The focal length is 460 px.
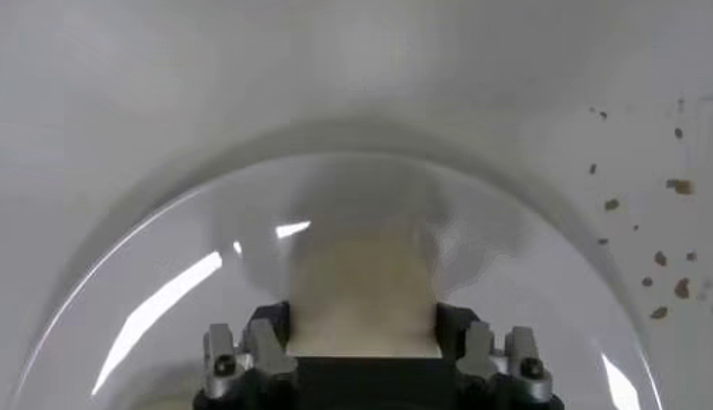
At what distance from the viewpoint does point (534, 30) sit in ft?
0.84

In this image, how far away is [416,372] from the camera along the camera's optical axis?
157mm

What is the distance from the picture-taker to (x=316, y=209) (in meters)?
0.23

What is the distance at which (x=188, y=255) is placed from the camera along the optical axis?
0.22m

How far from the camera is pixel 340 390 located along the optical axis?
146 millimetres

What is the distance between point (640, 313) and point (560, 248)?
76mm

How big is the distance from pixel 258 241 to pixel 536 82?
0.17 metres

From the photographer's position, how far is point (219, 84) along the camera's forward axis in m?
0.24

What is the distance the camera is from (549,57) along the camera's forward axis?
25.7 centimetres

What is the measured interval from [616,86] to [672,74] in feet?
0.11

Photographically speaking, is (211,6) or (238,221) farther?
(211,6)

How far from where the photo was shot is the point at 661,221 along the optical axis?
260 millimetres

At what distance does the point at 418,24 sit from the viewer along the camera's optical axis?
0.826 feet

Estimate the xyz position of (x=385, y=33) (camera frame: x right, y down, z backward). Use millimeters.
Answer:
(15, -93, -250)

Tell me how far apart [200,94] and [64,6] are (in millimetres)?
85

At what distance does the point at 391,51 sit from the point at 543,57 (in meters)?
0.09

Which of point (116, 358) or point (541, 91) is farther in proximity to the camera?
point (541, 91)

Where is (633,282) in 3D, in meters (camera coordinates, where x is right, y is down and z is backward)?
(0.151, 0.042, -0.258)

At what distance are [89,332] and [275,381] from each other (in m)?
0.12

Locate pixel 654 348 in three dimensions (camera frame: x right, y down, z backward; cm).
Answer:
(16.3, 7.9, -25.8)
